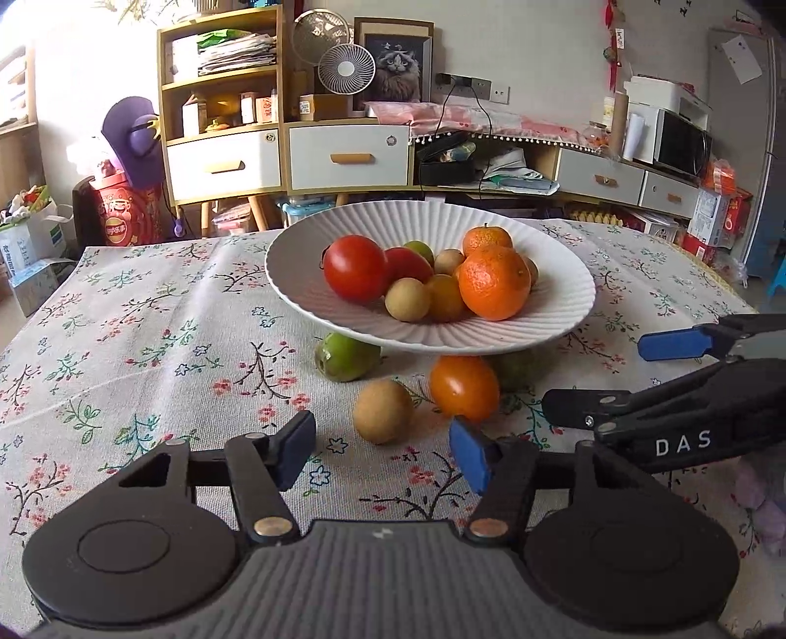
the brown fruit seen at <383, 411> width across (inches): 1.0
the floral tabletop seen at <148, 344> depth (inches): 8.0
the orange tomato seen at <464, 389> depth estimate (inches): 6.2
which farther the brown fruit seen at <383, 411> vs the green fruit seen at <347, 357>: green fruit
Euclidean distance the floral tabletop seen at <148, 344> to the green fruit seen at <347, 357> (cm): 13.8
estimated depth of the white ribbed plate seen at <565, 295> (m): 0.200
